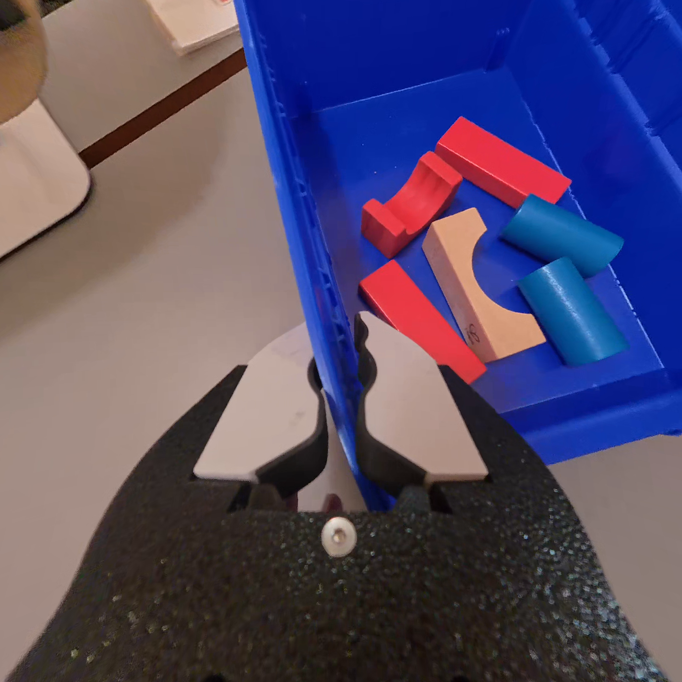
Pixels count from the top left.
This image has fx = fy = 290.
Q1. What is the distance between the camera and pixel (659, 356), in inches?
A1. Looks like 7.0 in.

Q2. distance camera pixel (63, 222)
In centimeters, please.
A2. Close to 22.2 cm.

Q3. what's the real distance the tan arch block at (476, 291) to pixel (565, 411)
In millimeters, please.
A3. It's about 78 mm.

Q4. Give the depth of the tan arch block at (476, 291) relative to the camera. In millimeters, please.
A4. 165 mm.

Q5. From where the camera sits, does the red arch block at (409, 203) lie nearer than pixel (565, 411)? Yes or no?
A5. No.

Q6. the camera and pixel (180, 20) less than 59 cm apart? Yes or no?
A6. Yes.

